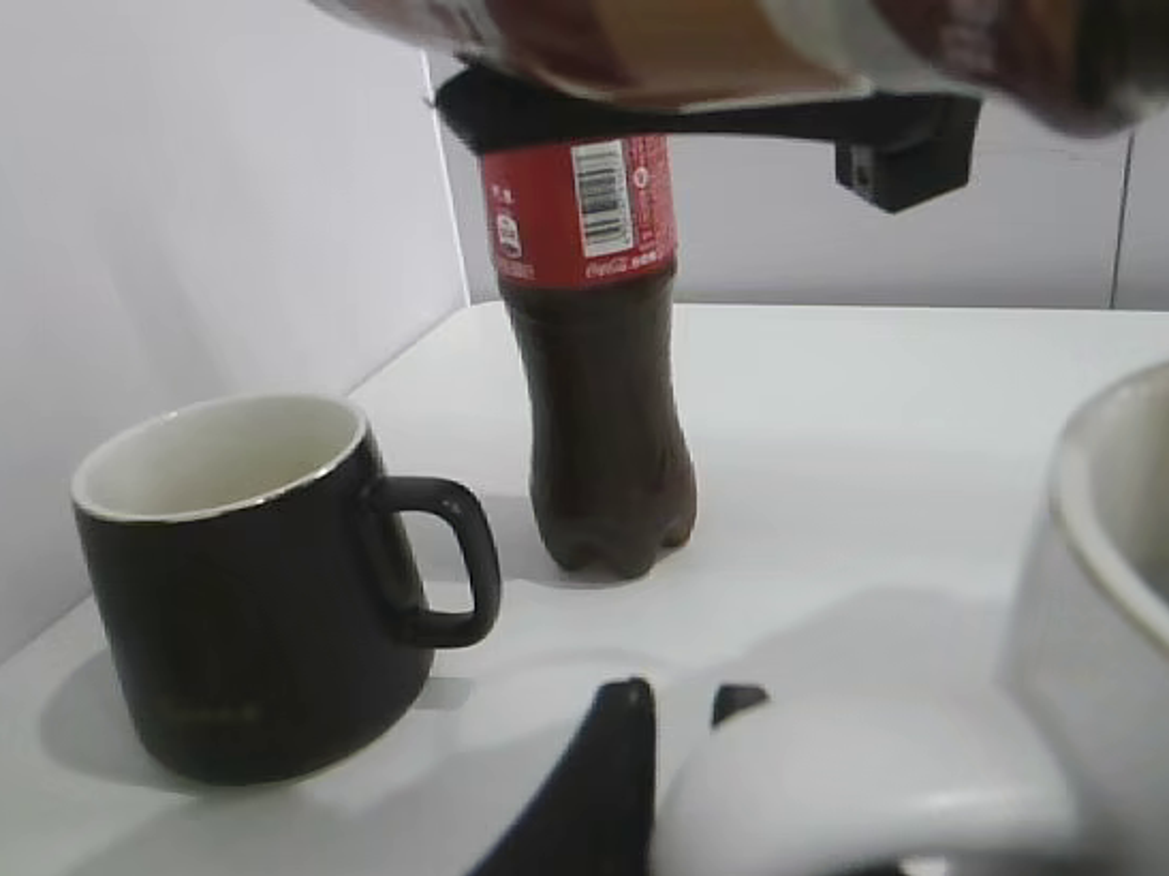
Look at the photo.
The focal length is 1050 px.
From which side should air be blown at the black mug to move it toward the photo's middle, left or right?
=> left
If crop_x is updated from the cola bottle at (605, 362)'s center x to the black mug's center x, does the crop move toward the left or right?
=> left
